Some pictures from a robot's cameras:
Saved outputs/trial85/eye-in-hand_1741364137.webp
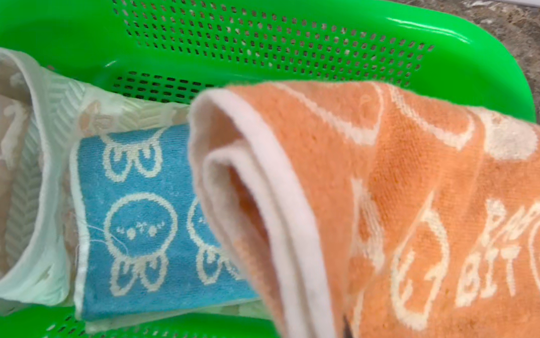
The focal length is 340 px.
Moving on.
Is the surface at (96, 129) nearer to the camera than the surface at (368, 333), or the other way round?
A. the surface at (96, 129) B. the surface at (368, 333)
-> B
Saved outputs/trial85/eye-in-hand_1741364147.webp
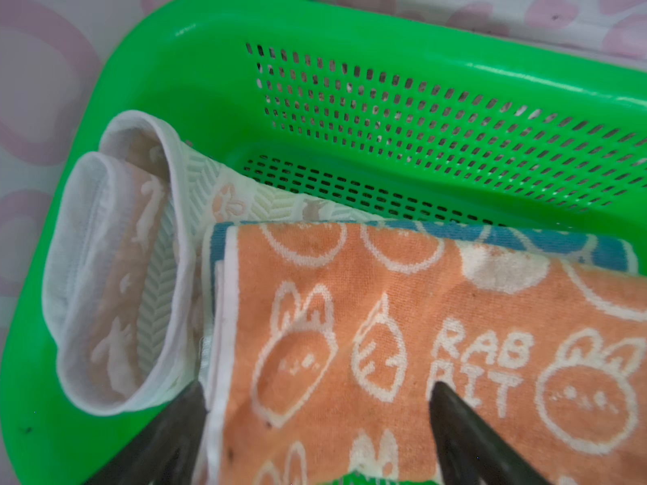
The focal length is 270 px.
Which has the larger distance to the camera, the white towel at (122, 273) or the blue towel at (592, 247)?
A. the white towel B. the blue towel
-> B
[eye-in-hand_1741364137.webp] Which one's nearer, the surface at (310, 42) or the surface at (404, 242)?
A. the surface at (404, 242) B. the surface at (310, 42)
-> A
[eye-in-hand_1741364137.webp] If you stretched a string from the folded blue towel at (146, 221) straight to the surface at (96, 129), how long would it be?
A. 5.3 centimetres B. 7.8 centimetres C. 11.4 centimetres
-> B
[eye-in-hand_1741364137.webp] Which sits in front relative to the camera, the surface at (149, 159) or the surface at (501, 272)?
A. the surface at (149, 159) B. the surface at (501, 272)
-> B
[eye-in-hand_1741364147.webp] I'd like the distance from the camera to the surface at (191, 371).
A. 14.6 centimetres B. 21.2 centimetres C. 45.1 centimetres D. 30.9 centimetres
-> A
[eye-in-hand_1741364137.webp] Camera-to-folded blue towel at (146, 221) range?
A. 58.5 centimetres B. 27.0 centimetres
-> B
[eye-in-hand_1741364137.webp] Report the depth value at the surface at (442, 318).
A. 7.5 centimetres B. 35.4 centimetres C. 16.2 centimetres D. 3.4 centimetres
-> C
